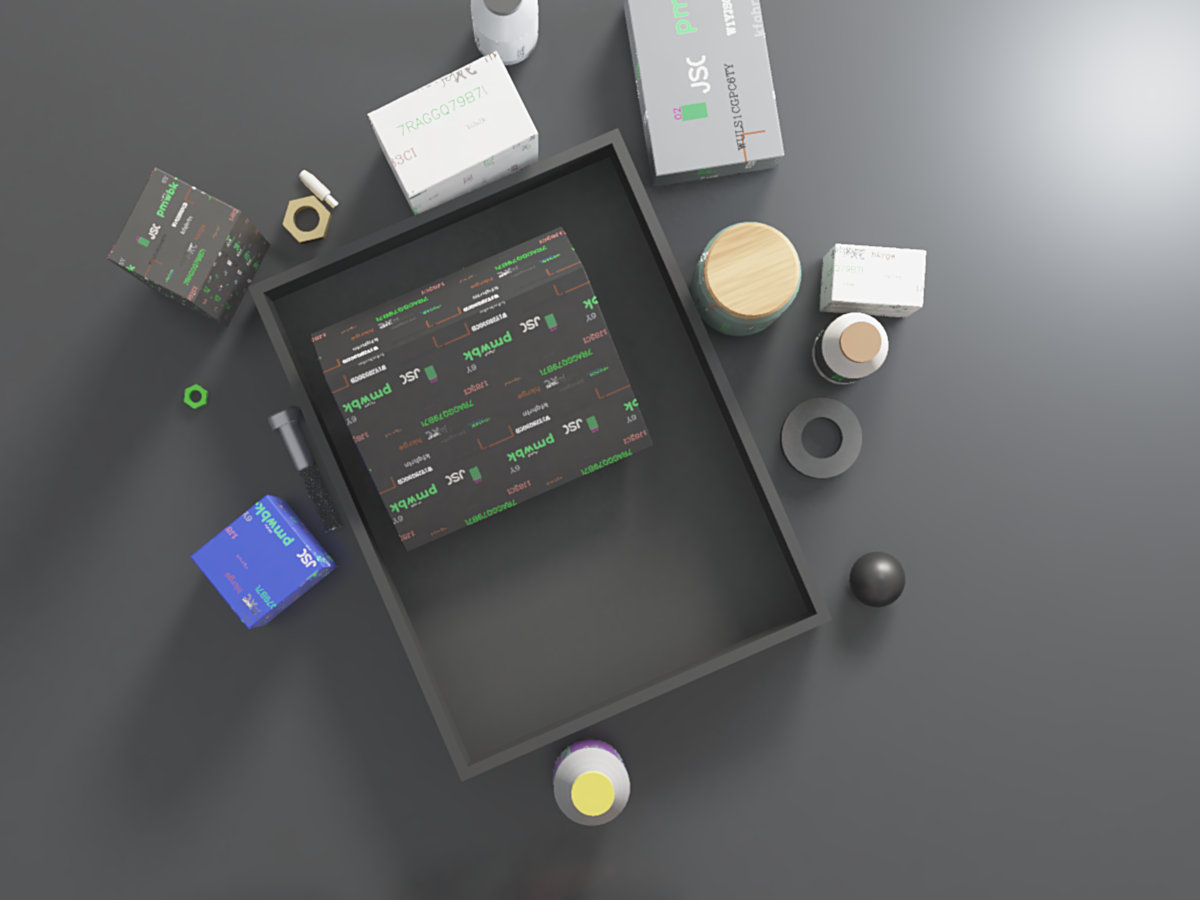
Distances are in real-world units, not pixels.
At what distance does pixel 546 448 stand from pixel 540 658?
0.577 ft

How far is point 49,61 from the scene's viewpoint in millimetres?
2107

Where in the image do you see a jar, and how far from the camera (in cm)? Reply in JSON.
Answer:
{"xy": [745, 279], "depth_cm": 197.4}

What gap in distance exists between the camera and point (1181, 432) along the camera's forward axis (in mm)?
2114

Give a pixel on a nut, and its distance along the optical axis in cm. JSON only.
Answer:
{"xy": [190, 391], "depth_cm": 209.1}

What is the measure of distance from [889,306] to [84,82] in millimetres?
643

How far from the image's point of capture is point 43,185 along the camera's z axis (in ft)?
6.901

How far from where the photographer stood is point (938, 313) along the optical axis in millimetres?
2114

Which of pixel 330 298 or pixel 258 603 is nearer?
pixel 258 603

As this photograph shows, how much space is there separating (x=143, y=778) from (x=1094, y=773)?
731 millimetres

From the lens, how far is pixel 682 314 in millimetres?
2073

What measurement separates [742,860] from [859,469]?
0.314m

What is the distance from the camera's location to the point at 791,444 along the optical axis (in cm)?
208.9

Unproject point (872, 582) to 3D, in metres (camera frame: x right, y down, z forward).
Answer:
(0.206, 0.100, 2.063)

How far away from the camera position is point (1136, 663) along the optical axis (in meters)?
2.107

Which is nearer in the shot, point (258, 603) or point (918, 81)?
point (258, 603)

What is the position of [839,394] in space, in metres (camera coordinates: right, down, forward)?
(0.185, -0.043, 2.110)

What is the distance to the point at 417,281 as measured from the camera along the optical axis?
2103mm
